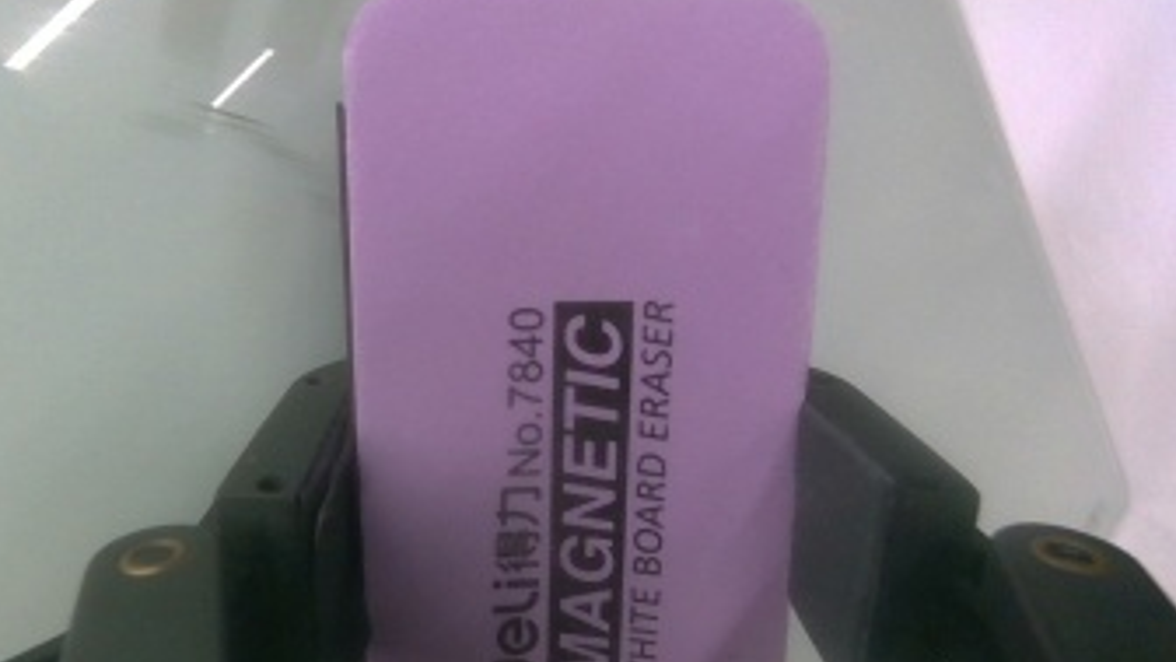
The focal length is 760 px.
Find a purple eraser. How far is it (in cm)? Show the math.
Position in the image: (586, 117)
Endpoints: (355, 383), (803, 383)
Span in the image = 803 - 355 = 448 px
Physical span ~ 5.0 cm
Depth = focal length * physical span / span in the image = 760 * 5.0 / 448 = 8.5 cm
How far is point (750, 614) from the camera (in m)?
0.087
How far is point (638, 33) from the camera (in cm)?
7.9
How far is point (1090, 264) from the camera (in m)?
0.278
